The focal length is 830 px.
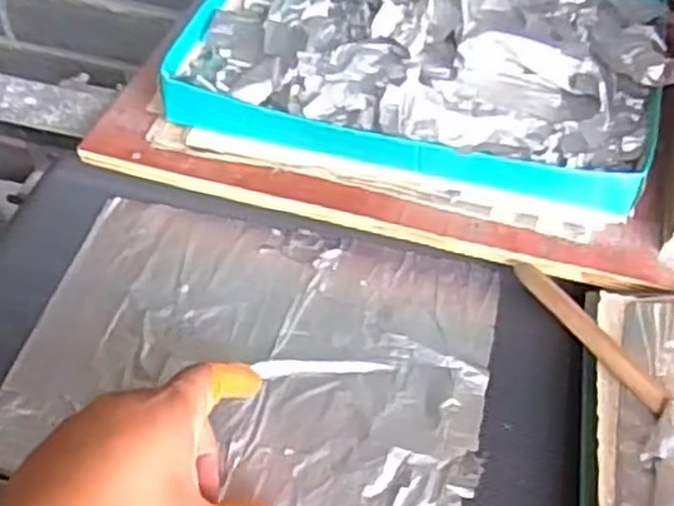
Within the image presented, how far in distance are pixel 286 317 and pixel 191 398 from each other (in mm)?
131

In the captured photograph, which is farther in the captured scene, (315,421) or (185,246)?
(185,246)

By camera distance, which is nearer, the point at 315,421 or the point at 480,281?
the point at 315,421

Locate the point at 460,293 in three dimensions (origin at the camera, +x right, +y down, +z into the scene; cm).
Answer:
(7.4, 2.5, 49.5)

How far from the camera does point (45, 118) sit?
585mm

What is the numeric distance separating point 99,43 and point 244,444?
535mm

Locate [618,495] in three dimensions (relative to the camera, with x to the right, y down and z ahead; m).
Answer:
(0.126, 0.108, 0.359)

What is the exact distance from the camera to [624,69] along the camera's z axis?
0.529m

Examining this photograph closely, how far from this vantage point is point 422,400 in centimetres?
44.3

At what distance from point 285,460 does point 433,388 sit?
89 mm

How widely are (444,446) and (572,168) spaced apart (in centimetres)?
17.9

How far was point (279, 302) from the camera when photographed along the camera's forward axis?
0.490m

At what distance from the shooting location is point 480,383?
1.473ft

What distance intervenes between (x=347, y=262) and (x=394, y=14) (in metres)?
0.157

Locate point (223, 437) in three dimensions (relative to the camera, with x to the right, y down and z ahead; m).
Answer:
(-0.059, 0.096, 0.429)

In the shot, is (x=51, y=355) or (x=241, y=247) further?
(x=241, y=247)

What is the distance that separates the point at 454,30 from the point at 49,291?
284mm

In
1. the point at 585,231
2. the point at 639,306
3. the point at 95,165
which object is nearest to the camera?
the point at 639,306

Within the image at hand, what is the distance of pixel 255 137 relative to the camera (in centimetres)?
52.4

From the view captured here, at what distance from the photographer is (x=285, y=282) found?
19.64 inches

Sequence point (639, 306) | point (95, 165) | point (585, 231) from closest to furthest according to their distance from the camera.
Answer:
1. point (639, 306)
2. point (585, 231)
3. point (95, 165)

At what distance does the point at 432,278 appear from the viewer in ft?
1.647

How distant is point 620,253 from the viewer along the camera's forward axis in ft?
1.569
